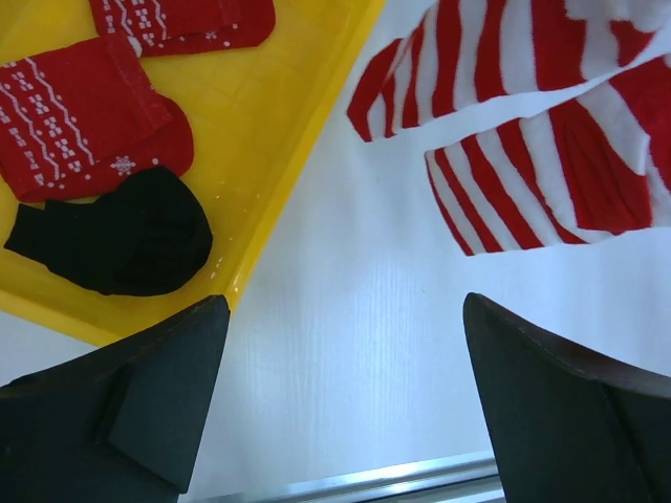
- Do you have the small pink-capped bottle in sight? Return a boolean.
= false
- If we only count the gripper's forward direction, how far is the red patterned socks seen at (85, 126) from the fingertips, in centimetres? Digits only.
= 18.1
- How far is the striped socks seen at (544, 158) laterally from where the fingertips are, in centimetres? Digits only. Count right as positive.
= +10.9
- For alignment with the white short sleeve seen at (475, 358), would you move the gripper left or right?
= not found
